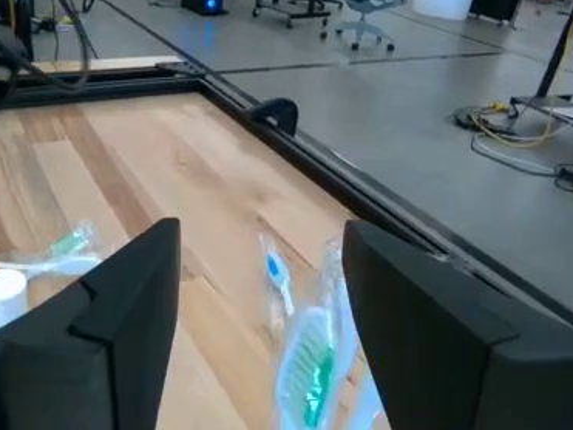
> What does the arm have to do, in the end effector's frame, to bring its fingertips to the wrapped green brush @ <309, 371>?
Right by 1.5 centimetres / down by 4.5 centimetres / forward by 0.8 centimetres.
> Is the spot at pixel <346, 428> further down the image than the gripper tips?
Yes.
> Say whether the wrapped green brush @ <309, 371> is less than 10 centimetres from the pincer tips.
Yes.
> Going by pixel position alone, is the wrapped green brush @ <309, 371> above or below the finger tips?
Below.
